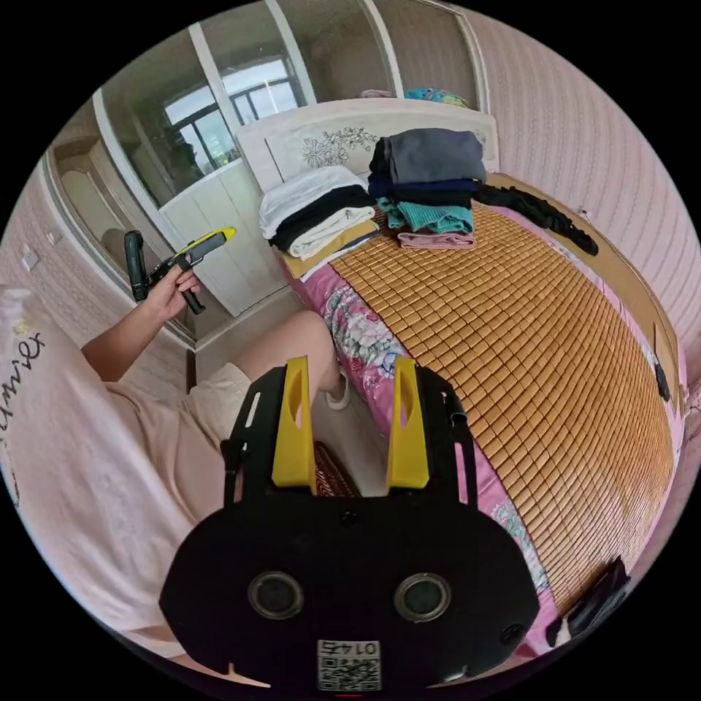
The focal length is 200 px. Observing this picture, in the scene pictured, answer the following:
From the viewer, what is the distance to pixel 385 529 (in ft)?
0.136

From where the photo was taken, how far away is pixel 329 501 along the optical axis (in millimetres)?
48

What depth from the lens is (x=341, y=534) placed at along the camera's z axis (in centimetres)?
4.0

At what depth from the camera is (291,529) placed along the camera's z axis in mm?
41

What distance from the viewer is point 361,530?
0.041 m

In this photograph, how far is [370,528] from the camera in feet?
0.137

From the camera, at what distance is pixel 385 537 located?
3.9 centimetres
